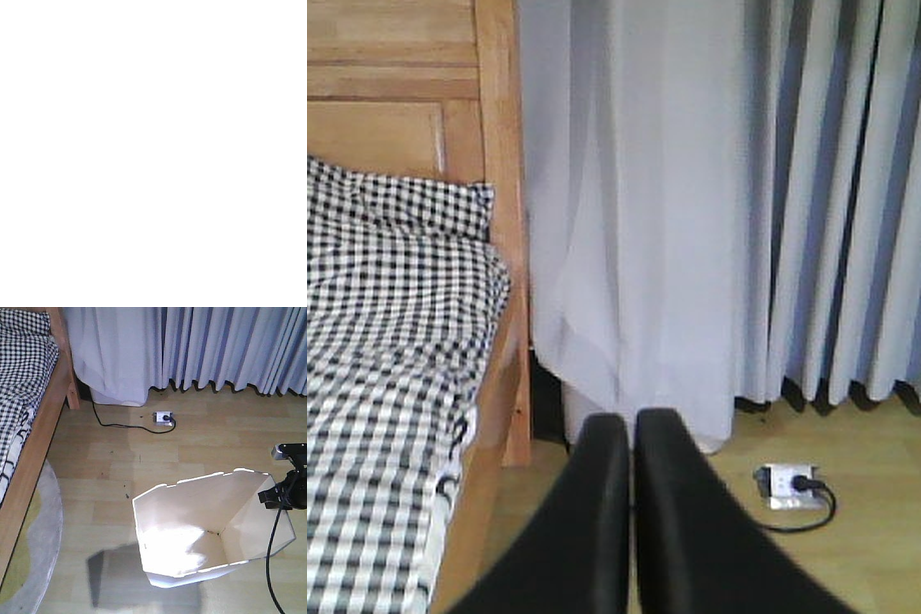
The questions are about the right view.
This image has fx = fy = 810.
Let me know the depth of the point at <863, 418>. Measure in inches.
71.8

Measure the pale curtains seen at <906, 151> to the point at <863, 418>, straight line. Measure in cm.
59.6

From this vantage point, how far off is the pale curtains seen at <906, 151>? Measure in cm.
161.5

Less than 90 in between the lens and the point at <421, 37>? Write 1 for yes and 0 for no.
1

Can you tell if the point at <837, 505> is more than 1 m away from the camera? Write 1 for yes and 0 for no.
1

